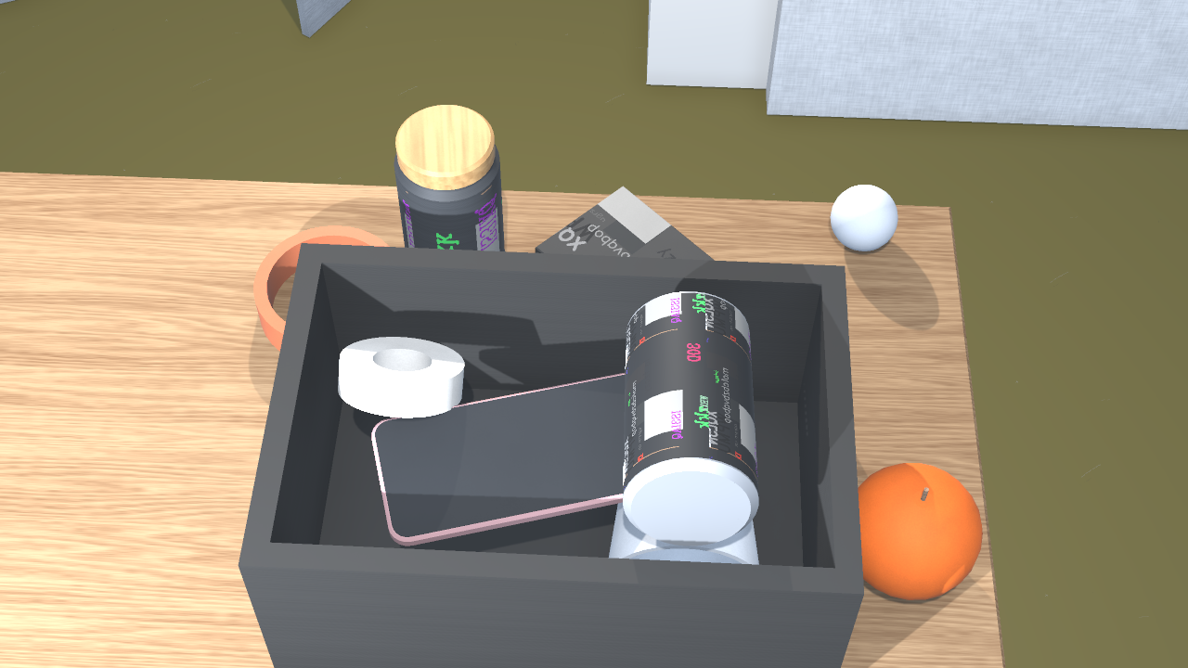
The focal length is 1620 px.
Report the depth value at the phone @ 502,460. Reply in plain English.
It's roughly 84.7 cm from the lens.
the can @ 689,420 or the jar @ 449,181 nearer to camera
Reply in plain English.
The can, by the look of it.
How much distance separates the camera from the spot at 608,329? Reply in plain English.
Roughly 92.5 cm from the viewpoint.
